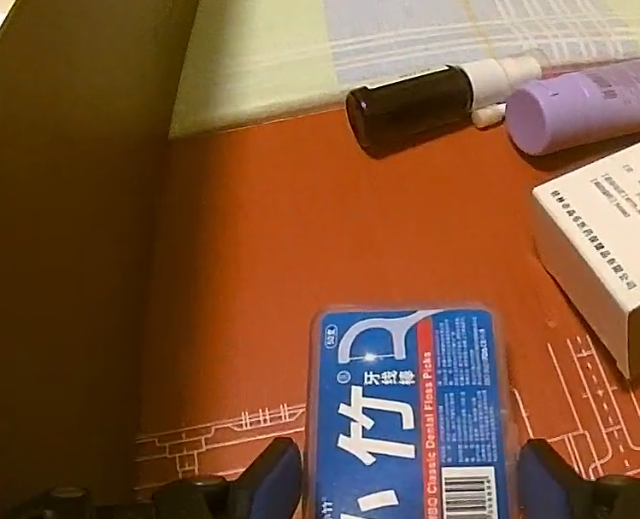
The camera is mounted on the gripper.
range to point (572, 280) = 18.6 cm
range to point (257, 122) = 27.1 cm
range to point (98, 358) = 17.7 cm
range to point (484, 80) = 24.9 cm
